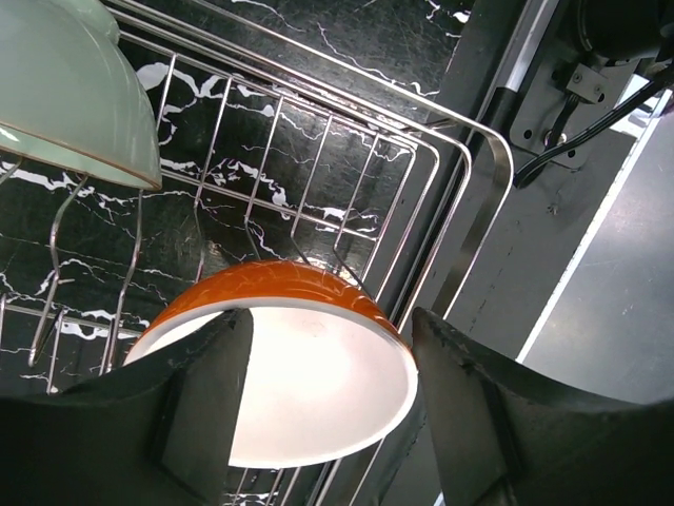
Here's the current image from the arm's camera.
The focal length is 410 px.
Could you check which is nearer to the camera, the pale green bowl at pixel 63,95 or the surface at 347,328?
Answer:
pale green bowl at pixel 63,95
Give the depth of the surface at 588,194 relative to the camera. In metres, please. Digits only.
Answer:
0.317
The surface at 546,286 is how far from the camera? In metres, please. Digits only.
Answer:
0.342
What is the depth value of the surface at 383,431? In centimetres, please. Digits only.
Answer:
18.8
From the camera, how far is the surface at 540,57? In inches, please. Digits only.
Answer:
10.5
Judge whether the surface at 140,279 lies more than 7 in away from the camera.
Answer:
Yes.
